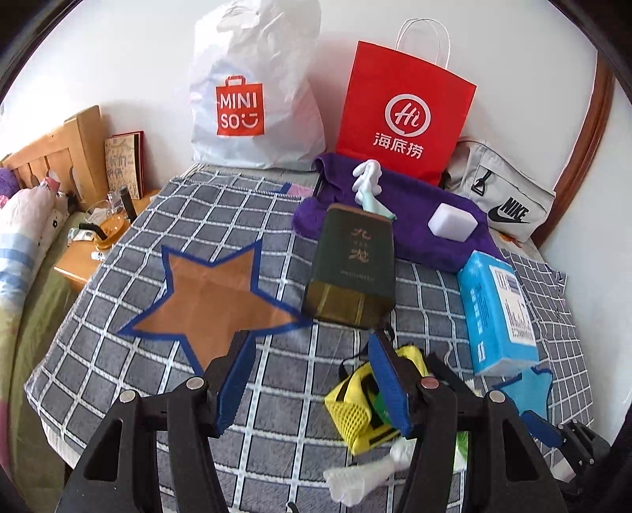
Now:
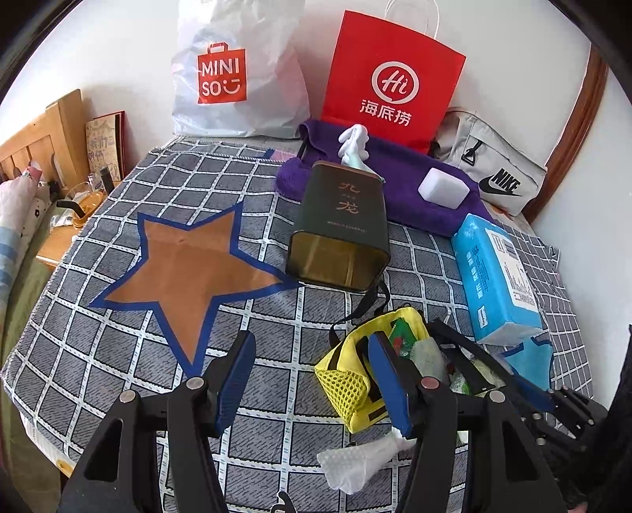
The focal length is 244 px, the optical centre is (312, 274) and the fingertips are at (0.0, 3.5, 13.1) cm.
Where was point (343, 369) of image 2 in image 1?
[349, 401]
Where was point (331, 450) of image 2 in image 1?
[335, 468]
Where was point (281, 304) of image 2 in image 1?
[297, 341]
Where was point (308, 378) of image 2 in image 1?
[318, 407]
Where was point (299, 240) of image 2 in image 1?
[314, 286]
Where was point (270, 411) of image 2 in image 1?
[284, 434]
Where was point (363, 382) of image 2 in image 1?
[366, 413]
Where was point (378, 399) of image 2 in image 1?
[378, 426]
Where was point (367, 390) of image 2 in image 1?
[369, 420]
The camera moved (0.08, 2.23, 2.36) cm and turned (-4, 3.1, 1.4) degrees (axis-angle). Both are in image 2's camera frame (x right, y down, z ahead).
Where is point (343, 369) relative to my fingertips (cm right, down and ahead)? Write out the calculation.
Match in image 1: (349, 401)
Lens distortion: too large to triangulate
Depth by eye ≈ 15.1 cm
Right of the camera ≈ 2.0 cm
Down from the camera ≈ 6.2 cm
From the fingertips = (right, down, depth) − fingertips = (2.0, 6.2, 15.1) − (0.0, 3.5, 13.1) = (2.0, 2.7, 2.0) cm
Would closing now pinch that exact spot? no
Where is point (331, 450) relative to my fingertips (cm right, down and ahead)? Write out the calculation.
Match in image 1: (335, 468)
Lens distortion: too large to triangulate
Depth by eye ≈ 12.9 cm
Right of the camera ≈ 1.3 cm
Down from the camera ≈ 11.6 cm
From the fingertips = (right, down, depth) − fingertips = (1.3, 11.6, 12.9) − (0.0, 3.5, 13.1) = (1.3, 8.1, -0.2) cm
Would closing now pinch that exact spot? no
